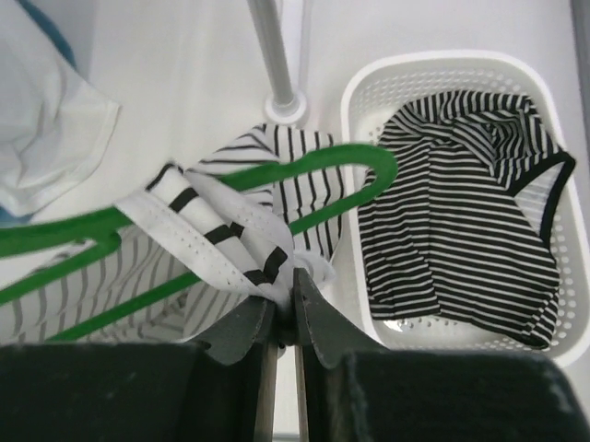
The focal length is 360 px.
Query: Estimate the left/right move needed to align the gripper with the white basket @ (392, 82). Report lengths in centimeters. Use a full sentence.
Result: I need to move sideways to line up with the white basket @ (392, 82), and the move is 12.5 centimeters to the right.
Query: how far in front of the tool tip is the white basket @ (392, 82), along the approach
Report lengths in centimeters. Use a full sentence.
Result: Along the gripper's pointing direction, the white basket @ (392, 82) lies ahead of the fingertips by 33.8 centimeters.
